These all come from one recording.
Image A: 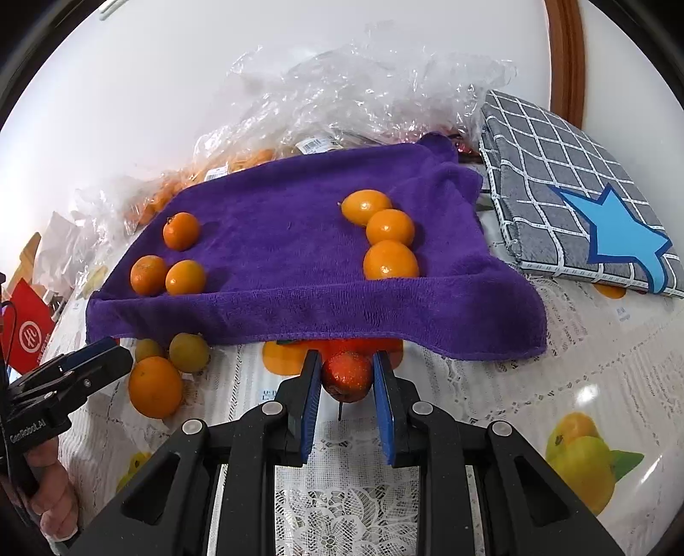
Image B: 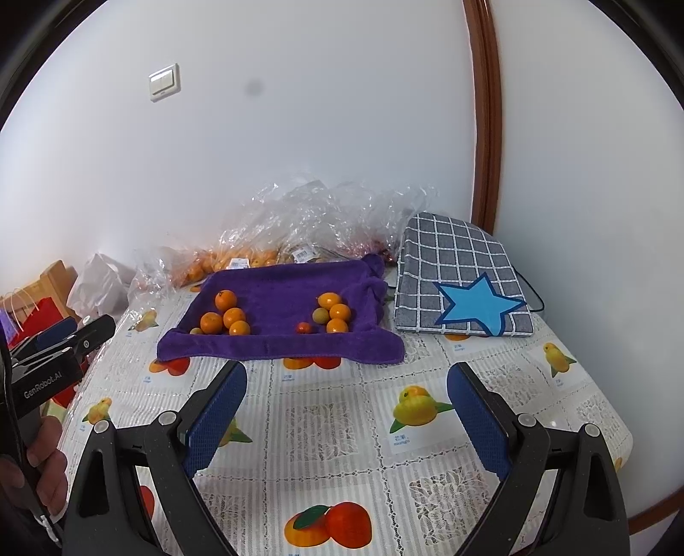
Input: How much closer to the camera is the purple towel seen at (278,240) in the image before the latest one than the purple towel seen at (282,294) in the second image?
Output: 10.9 inches
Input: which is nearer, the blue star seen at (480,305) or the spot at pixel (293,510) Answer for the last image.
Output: The spot at pixel (293,510)
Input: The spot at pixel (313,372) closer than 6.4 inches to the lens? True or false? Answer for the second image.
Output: False
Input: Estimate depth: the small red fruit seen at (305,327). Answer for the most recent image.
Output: Around 15.3 inches
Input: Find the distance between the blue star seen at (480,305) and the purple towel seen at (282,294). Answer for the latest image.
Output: Around 14.1 inches
